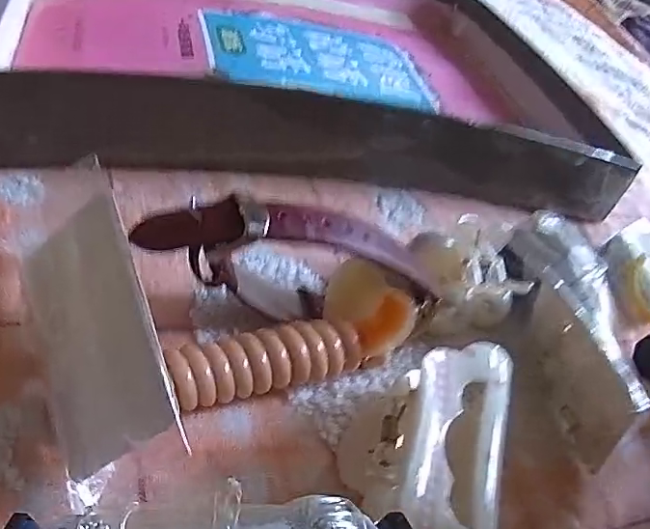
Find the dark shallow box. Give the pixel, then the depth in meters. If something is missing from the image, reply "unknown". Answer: column 302, row 137, 0.219 metres
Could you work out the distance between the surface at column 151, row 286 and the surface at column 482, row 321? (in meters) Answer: 0.118
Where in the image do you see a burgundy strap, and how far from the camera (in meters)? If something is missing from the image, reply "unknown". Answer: column 205, row 229, 0.148 metres
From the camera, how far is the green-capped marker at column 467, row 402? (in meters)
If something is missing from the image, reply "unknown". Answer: unknown
